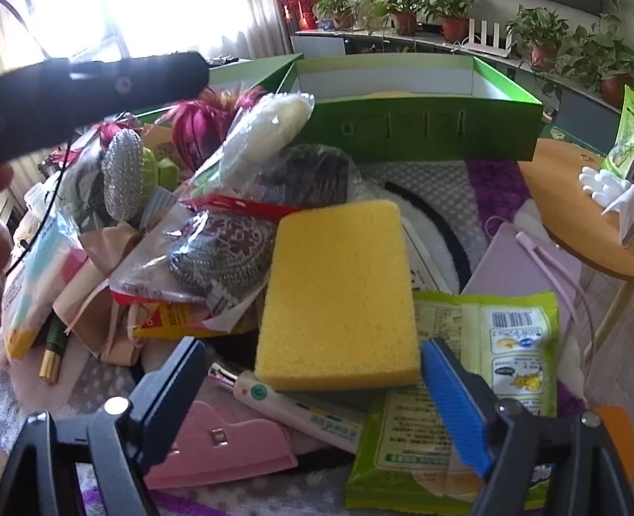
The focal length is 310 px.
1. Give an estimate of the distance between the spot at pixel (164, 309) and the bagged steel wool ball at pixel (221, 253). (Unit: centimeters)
About 5.4 centimeters apart.
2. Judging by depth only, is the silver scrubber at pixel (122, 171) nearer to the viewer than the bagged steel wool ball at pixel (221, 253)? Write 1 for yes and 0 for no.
0
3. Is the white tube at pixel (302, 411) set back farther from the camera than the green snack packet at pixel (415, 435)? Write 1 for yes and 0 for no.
1
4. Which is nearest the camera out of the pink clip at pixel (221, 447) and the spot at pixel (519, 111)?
Closer: the pink clip at pixel (221, 447)
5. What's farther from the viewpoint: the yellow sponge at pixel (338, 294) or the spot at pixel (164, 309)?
The spot at pixel (164, 309) is farther.
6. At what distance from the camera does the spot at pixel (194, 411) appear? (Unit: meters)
Estimated at 0.136 meters.
